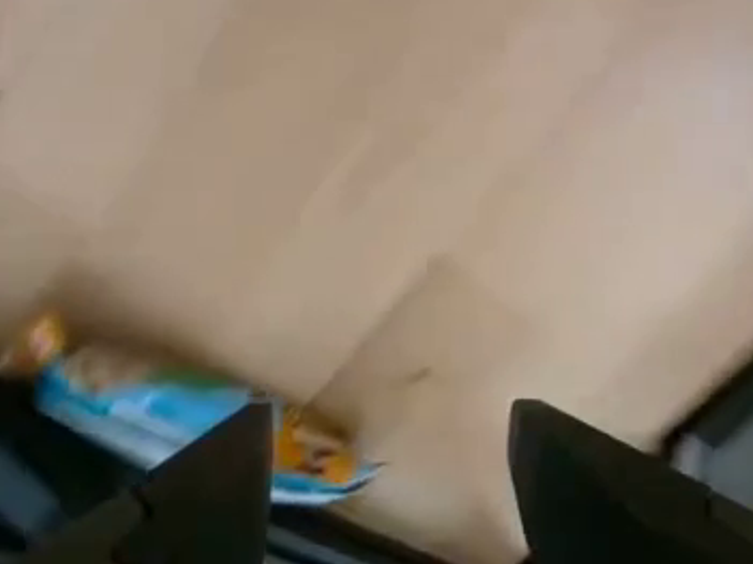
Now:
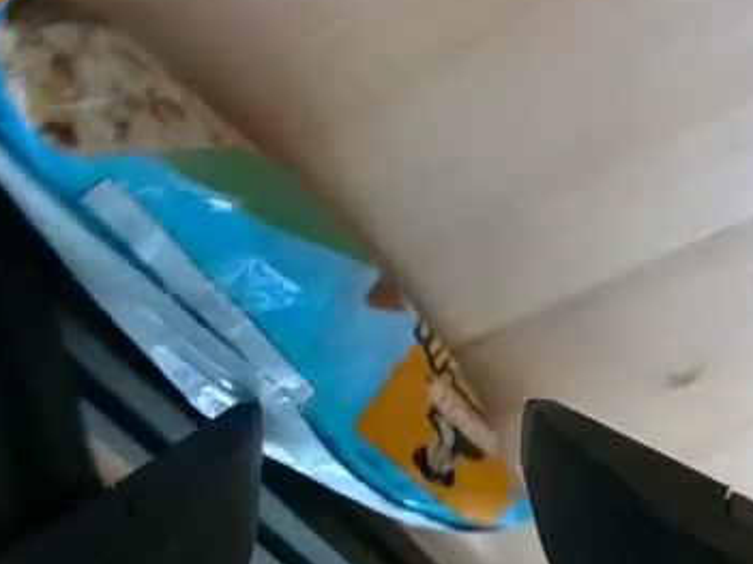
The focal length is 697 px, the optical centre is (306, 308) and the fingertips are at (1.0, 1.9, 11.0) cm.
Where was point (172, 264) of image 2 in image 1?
[160, 425]
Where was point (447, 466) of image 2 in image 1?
[317, 464]
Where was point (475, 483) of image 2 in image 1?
[336, 466]
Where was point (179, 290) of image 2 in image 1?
[167, 436]
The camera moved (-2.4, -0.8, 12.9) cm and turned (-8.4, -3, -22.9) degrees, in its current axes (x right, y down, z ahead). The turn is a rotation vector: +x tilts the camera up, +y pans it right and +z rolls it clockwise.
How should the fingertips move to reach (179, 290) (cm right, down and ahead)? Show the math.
Match in image 1: (167, 436)
Lens distortion: small, but there's too little parallax to triangulate reliably
Depth ≈ 9.3 cm
Right of the camera = (x - centre x) * depth / focal length = (179 - 306) * 9.3 / 697 = -1.7 cm
Down from the camera = (y - centre y) * depth / focal length = (290 - 308) * 9.3 / 697 = -0.2 cm
From the fingertips = (right, down, depth) - fingertips = (-1.7, -0.2, 9.3) - (1.0, 1.9, 11.0) = (-2.7, -2.1, -1.7) cm
Between the fingers? no
